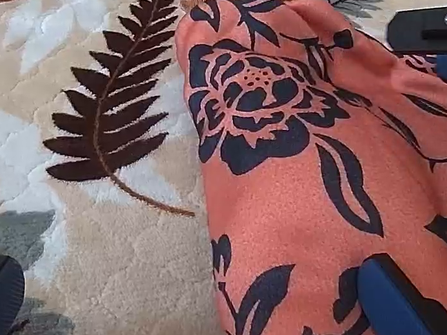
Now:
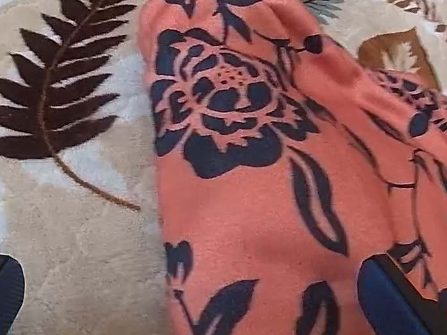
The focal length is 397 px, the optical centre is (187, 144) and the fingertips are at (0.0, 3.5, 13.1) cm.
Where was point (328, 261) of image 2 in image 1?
[362, 242]
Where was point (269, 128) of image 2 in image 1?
[296, 120]
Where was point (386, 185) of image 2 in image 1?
[428, 161]
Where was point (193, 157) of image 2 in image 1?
[228, 157]
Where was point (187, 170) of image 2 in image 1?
[224, 170]
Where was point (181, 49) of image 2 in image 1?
[210, 60]
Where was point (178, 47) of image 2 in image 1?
[207, 59]
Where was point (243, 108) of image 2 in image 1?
[270, 105]
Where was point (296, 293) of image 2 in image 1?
[332, 275]
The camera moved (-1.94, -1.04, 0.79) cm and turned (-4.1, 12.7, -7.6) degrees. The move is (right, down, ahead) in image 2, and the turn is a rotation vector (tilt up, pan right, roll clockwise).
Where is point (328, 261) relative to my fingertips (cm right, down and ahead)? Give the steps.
In image 1: (362, 242)
Lens distortion: large, but it mostly cancels out here
Corrected for the turn = (362, 242) rotated by (4.1, -12.7, 7.6) degrees = (252, 222)
Shift in x = 252 - 328 = -76 px
Pixels from centre = 252 - 187 = 65 px
Depth = (focal length * move right - pixels from centre * move ahead) / shift = (397 * (-1.94) - 65 * 0.79) / (-76) = (-770.18 - 51.35) / (-76) = -821.53 / (-76) = 10.8 cm
Right of the camera ~ 4.2 cm
Down from the camera ~ 3.5 cm
Offset = (right, down, depth) - fingertips = (4.2, 3.5, 10.8) - (0.0, 3.5, 13.1) = (4.2, 0.0, -2.3) cm
Between the fingers? maybe
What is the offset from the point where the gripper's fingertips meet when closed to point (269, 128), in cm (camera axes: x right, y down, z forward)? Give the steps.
In image 1: (296, 120)
Lens distortion: small
Corrected for the turn = (296, 120) rotated by (4.1, -12.7, 7.6) degrees = (210, 101)
Shift in x = 210 - 269 = -59 px
Pixels from centre = 210 - 187 = 23 px
Depth = (focal length * move right - pixels from centre * move ahead) / shift = (397 * (-1.94) - 23 * 0.79) / (-59) = (-770.18 - 18.17) / (-59) = -788.35 / (-59) = 13.4 cm
Right of the camera = (x - centre x) * depth / focal length = (269 - 187) * 13.4 / 397 = 2.8 cm
Down from the camera = (y - centre y) * depth / focal length = (128 - 144) * 13.4 / 397 = -0.5 cm
Offset = (right, down, depth) - fingertips = (2.8, -0.5, 13.4) - (0.0, 3.5, 13.1) = (2.8, -4.0, 0.3) cm
Between the fingers? no
